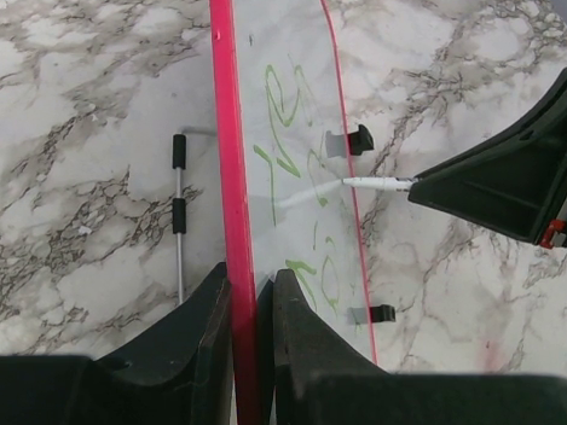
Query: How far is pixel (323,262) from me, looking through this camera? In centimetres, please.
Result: It's roughly 22.5 centimetres from the lens.
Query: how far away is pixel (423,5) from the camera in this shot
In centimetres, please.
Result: Pixel (423,5) sits about 52.8 centimetres away.
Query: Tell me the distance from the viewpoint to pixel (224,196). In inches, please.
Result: About 5.0 inches from the camera.
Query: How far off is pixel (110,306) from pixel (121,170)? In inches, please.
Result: My estimate is 3.9 inches.
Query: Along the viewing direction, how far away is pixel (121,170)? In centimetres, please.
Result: It's about 34.9 centimetres away.
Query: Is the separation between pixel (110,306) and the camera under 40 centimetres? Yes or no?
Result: yes
